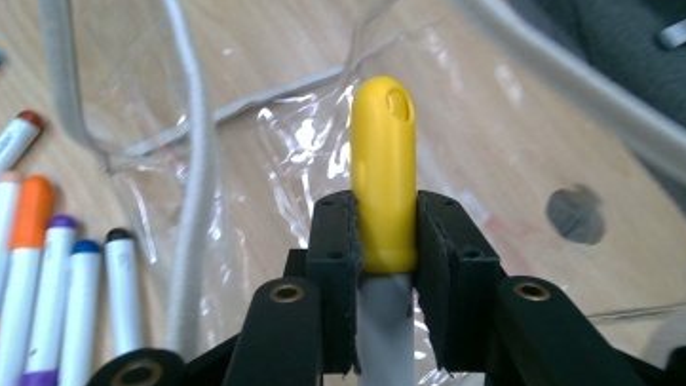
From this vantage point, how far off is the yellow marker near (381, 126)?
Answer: About 11 cm
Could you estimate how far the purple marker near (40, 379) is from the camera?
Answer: About 22 cm
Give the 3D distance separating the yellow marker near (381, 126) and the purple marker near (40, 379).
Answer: About 23 cm
